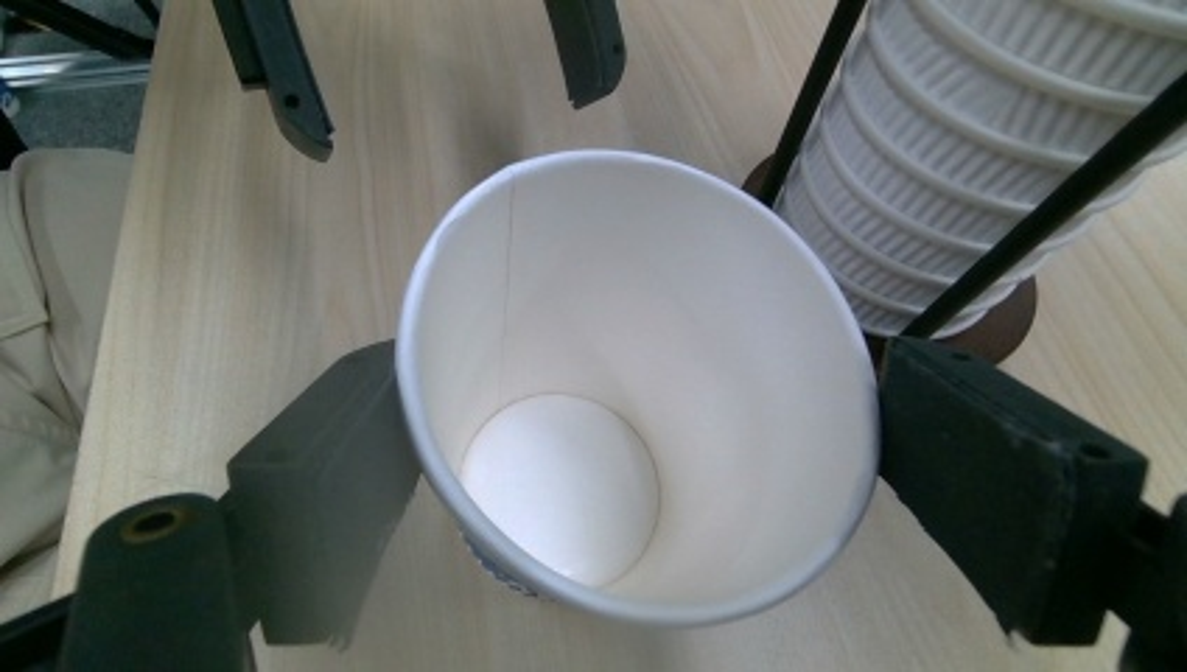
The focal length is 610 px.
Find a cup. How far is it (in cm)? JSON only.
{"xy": [636, 376], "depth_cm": 14.4}
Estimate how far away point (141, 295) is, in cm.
19.6
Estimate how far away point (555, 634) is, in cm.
15.8
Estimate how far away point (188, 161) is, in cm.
22.4
